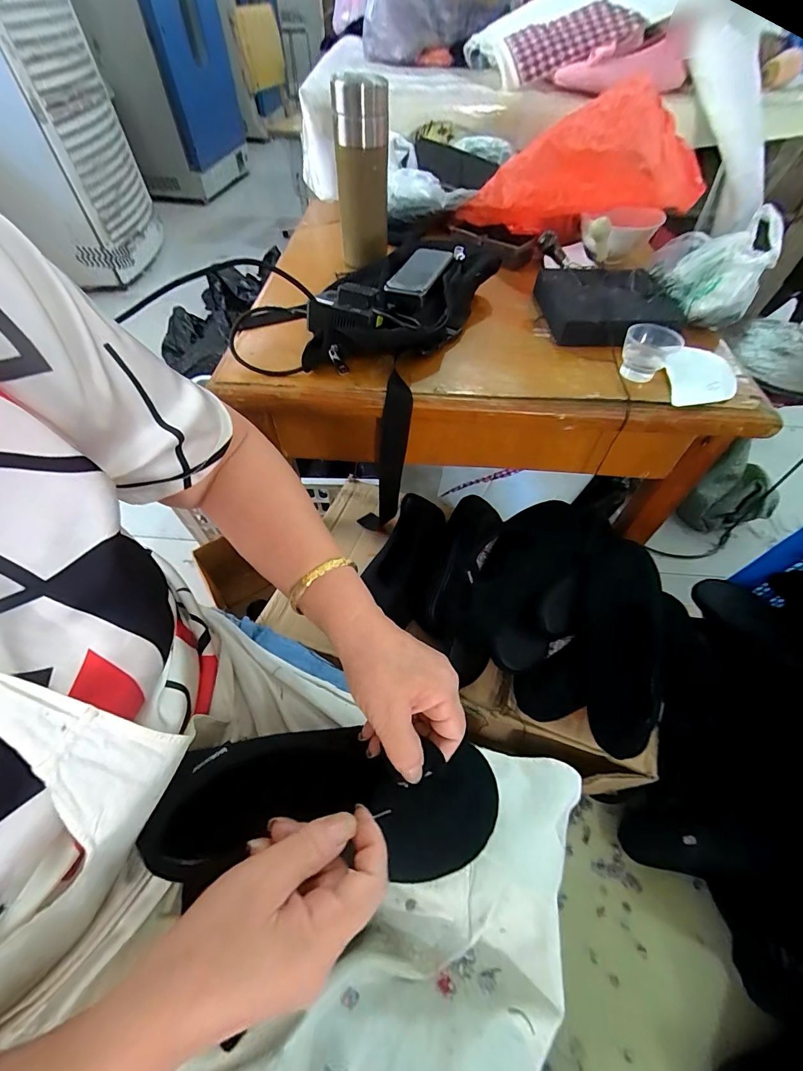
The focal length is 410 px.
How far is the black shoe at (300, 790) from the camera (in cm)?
27.9
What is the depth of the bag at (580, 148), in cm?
56.6
